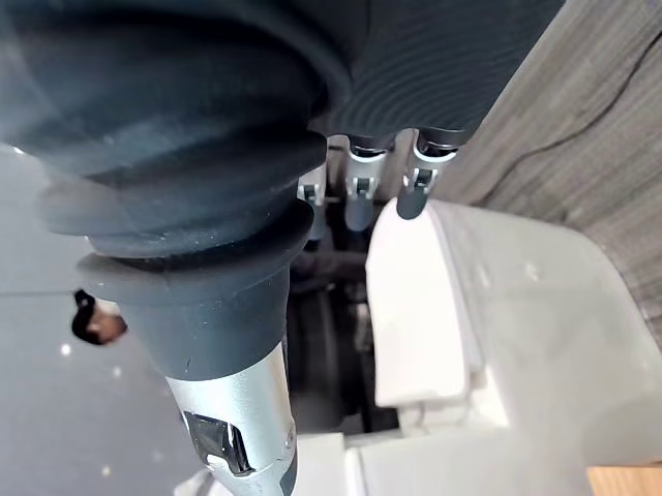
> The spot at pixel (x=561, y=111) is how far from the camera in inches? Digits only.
26.4
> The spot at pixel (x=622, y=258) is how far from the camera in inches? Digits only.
22.9
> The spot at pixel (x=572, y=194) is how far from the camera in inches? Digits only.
26.0
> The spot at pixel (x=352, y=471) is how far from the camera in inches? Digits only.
14.0
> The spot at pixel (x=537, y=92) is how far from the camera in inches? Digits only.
28.2
